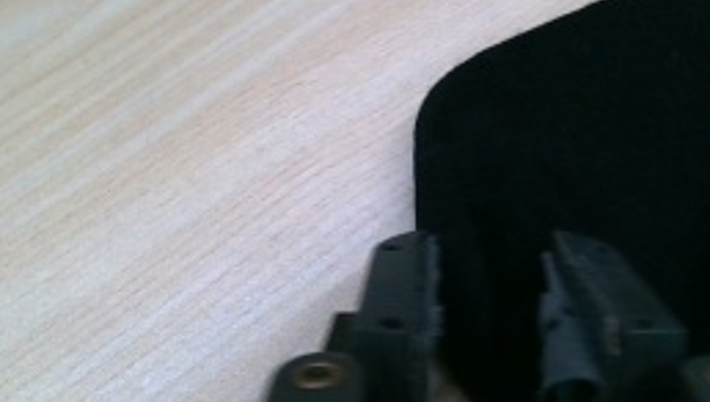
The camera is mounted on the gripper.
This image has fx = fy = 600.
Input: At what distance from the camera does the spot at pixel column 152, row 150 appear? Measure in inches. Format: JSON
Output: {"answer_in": 5}
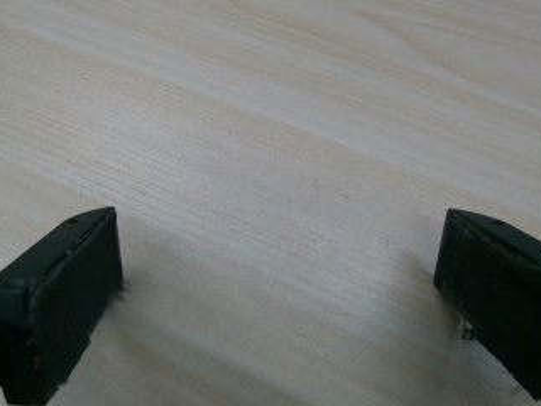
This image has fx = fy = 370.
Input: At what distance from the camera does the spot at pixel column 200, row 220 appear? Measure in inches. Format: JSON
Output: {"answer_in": 4}
